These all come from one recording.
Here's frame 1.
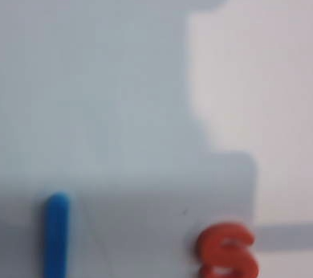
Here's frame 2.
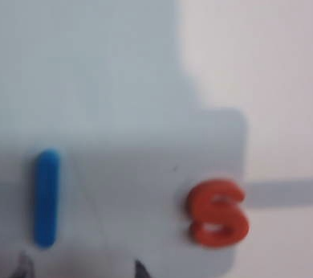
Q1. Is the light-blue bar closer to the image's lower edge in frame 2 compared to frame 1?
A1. no

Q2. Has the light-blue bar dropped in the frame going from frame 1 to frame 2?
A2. no

